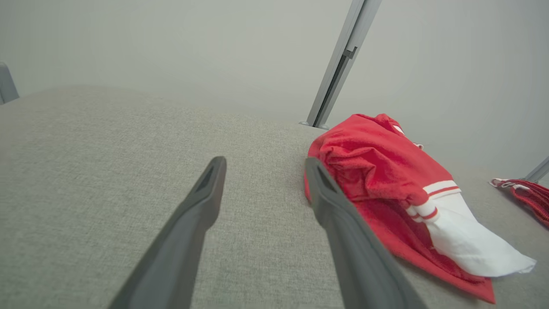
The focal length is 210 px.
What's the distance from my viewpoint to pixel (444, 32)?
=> 22.6 inches from the camera.
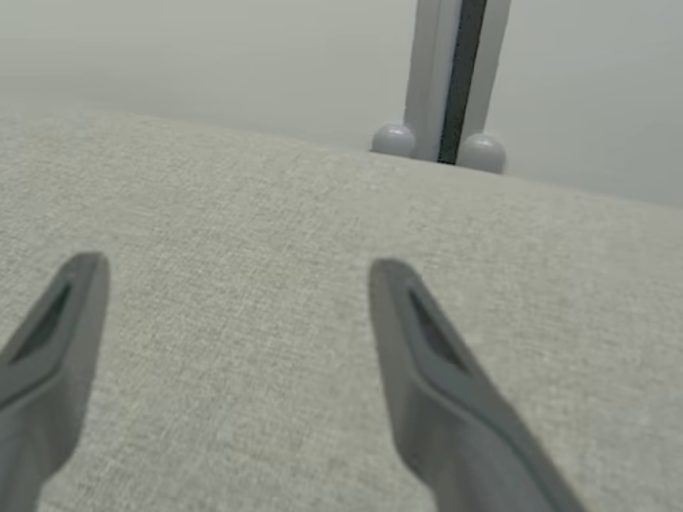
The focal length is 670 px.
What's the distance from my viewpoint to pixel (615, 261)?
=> 10.2 inches from the camera.
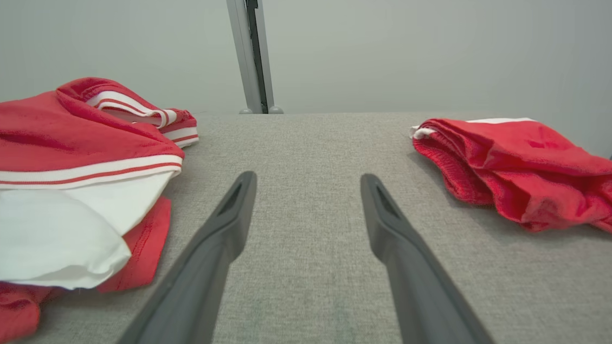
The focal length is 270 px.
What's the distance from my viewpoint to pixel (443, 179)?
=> 9.2 inches from the camera.
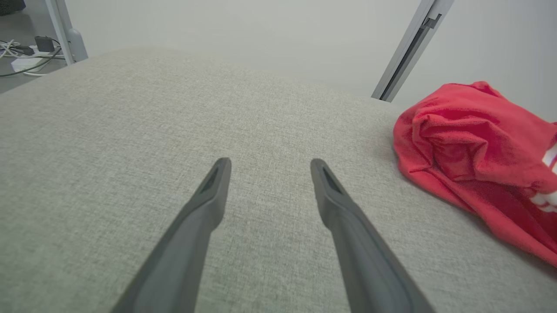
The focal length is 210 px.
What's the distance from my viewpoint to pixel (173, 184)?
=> 6.0 inches from the camera.
